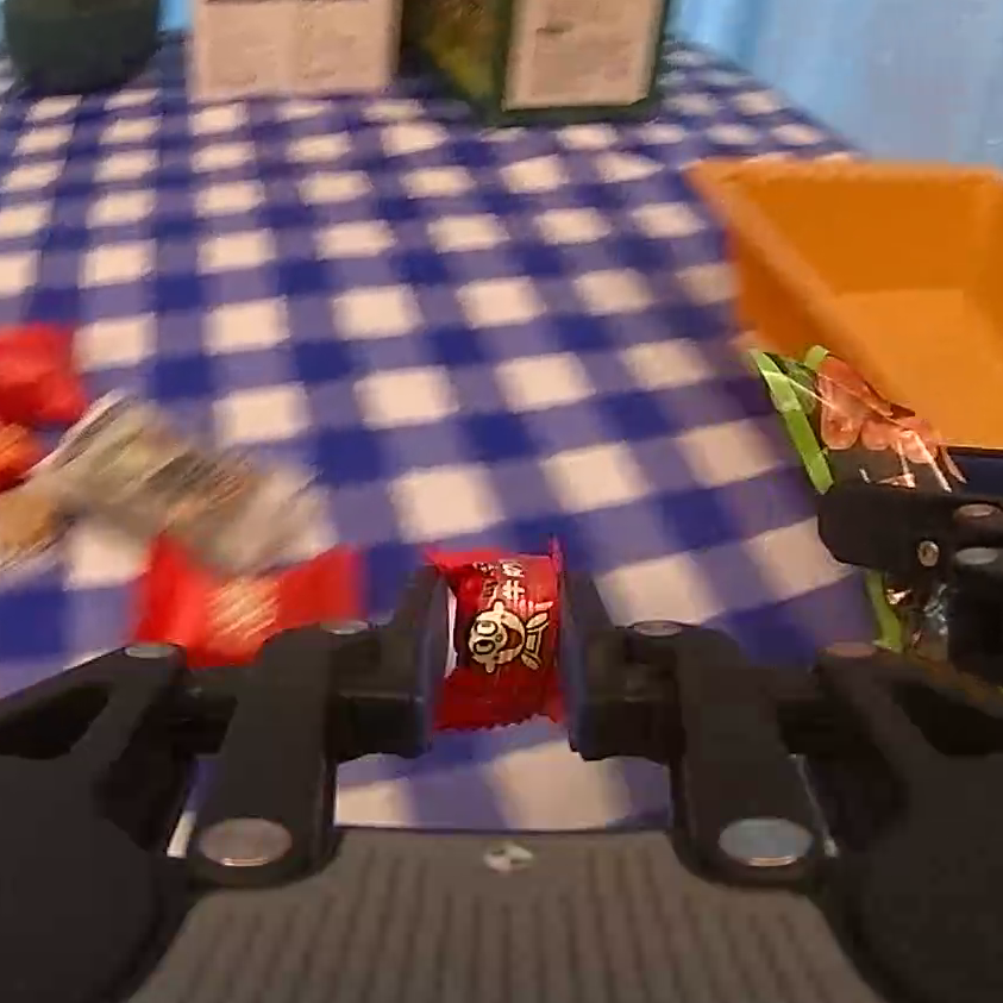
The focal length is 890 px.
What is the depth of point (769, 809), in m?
0.063
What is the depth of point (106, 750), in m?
0.069
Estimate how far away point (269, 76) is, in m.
0.552
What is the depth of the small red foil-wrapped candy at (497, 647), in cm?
14.8
